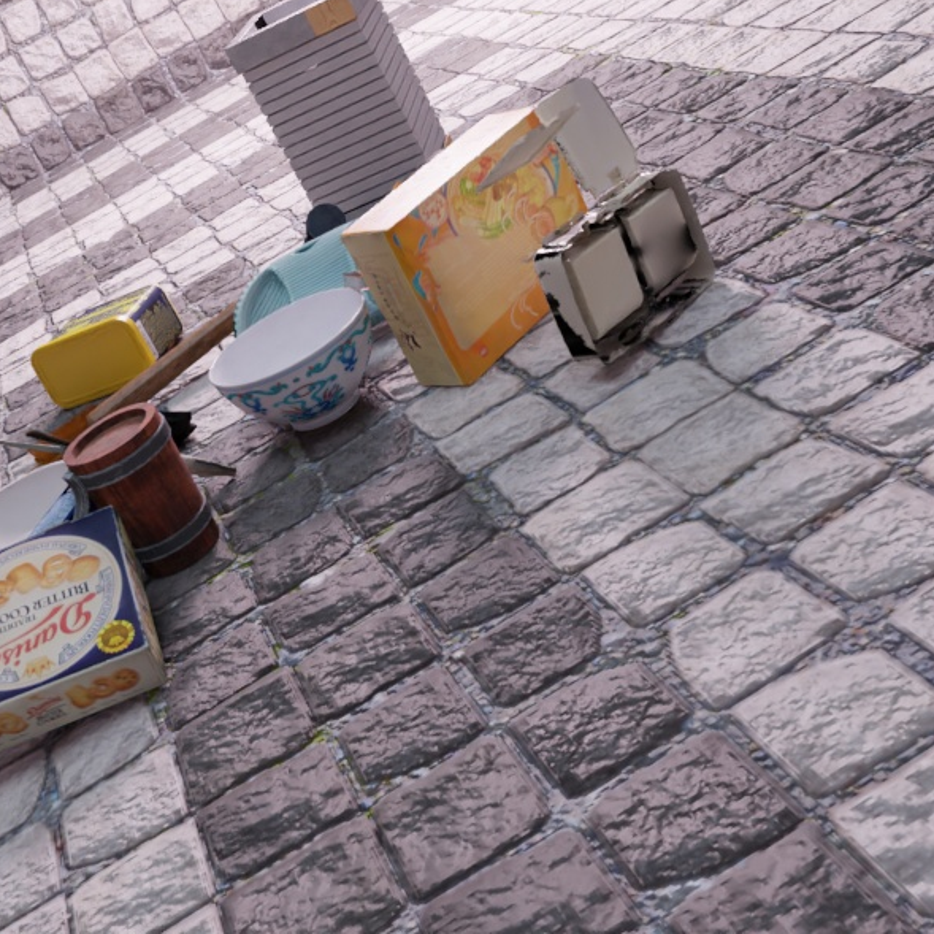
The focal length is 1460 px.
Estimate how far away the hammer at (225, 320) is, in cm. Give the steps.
Edges: (88, 425), (333, 204)
Actual size across the view ≈ 32.9 cm
Size in the image = √((333 - 88)² + (425 - 204)²) = 330 px
Distance = focal length × actual size / size in the image = 1460 × 32.9 / 330 = 145.6 cm
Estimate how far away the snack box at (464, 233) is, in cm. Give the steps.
Edges: (386, 323), (573, 174)
Actual size across the view ≈ 19.2 cm
Size in the image = √((573 - 386)² + (323 - 174)²) = 239 px
Distance = focal length × actual size / size in the image = 1460 × 19.2 / 239 = 117.3 cm
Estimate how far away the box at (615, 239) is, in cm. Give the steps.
Edges: (539, 103), (656, 322)
Actual size across the view ≈ 17.8 cm
Size in the image = √((656 - 539)² + (322 - 103)²) = 248 px
Distance = focal length × actual size / size in the image = 1460 × 17.8 / 248 = 104.8 cm
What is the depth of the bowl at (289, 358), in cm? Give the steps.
Edges: (210, 369), (366, 369)
Actual size across the view ≈ 12.9 cm
Size in the image = 366 - 210 = 156 px
Distance = focal length × actual size / size in the image = 1460 × 12.9 / 156 = 120.7 cm
